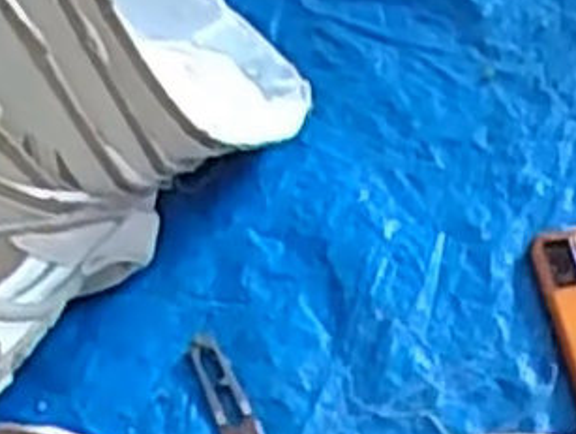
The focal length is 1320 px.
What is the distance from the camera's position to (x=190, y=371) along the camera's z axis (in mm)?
839

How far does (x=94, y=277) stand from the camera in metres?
0.84

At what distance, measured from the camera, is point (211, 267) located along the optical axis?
88.6cm

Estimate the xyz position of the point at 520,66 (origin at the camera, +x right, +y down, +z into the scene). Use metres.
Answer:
(0.179, -0.116, 1.019)

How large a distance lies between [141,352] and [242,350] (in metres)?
0.07

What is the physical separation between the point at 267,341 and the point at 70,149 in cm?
17.7

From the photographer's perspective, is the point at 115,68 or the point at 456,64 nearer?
the point at 115,68

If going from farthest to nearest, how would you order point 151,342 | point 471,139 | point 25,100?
point 471,139
point 151,342
point 25,100

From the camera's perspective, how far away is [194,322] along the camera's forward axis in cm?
87.0

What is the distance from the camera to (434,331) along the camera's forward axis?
33.49 inches

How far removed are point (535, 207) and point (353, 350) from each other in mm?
177

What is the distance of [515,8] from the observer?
105.4cm

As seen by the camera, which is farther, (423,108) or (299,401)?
(423,108)

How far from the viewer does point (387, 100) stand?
99.5 centimetres

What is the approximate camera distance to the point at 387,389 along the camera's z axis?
82.1cm

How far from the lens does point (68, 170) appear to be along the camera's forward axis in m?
0.79

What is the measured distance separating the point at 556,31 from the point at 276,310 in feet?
1.13

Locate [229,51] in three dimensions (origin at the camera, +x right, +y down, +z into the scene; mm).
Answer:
(-42, -120, 982)

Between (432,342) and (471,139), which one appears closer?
(432,342)

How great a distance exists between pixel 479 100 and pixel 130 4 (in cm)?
27.1

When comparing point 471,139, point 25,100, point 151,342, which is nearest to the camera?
point 25,100

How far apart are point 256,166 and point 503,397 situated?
0.25 meters

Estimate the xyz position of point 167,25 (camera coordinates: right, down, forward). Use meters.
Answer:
(-0.083, -0.133, 0.944)
